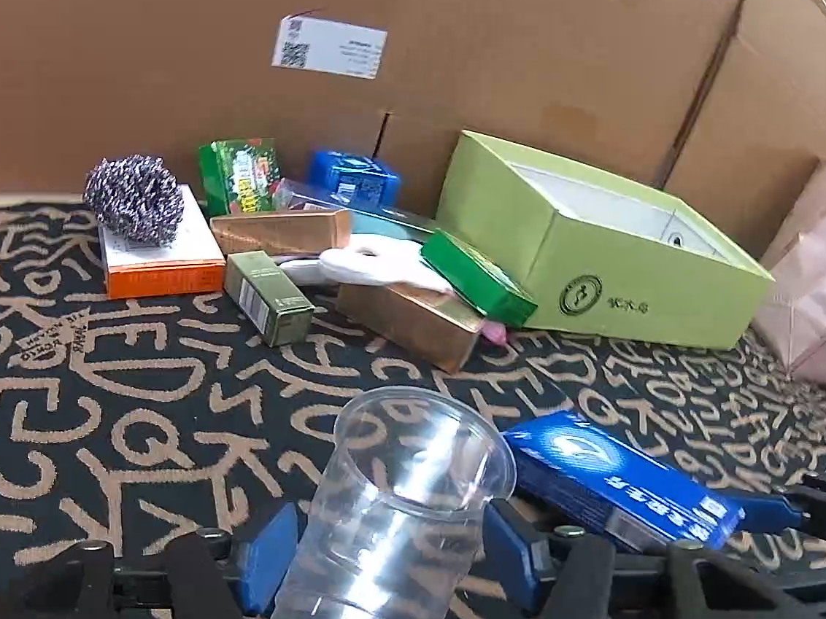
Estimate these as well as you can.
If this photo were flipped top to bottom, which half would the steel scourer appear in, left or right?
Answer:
Left
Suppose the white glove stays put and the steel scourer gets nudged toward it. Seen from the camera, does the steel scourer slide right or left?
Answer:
Right
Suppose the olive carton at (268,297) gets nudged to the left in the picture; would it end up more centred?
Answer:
No
